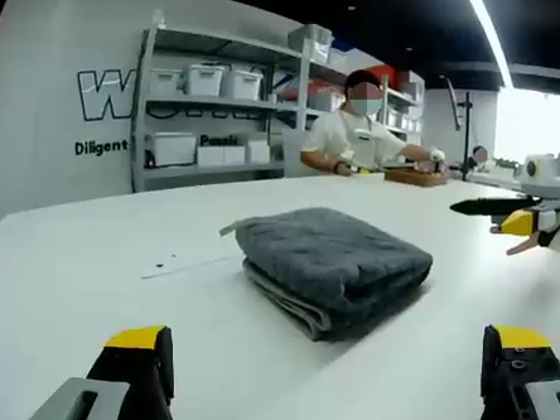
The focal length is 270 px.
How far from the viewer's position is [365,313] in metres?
0.212

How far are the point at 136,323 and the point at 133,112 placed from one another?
8.074ft

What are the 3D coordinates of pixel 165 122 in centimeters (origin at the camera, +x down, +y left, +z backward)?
(-82.3, 112.9, -233.0)

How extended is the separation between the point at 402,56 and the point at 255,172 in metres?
3.641

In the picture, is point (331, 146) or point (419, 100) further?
point (419, 100)

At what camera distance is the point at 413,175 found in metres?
1.189

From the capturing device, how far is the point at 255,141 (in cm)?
259.1

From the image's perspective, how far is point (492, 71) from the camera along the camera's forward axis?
360.3cm

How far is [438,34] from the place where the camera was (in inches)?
117.89

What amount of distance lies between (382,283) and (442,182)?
1.325 metres

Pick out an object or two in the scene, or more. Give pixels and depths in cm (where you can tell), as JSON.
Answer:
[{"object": "white table", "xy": [81, 252]}, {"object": "grey towel", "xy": [332, 264], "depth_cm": 21.3}, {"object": "wooden box", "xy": [419, 177], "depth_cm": 116.5}, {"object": "seated person", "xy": [358, 138], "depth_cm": 154.0}]

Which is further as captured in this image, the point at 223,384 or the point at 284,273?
the point at 284,273

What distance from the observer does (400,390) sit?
0.467 feet

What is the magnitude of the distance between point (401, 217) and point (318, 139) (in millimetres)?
1025

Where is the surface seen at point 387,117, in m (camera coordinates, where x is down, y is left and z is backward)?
(-1.365, -1.537, -3.520)

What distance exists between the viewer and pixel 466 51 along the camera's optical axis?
3292 millimetres

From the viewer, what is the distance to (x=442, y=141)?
5.092 meters

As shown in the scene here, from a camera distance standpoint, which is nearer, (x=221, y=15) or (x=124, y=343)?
(x=124, y=343)
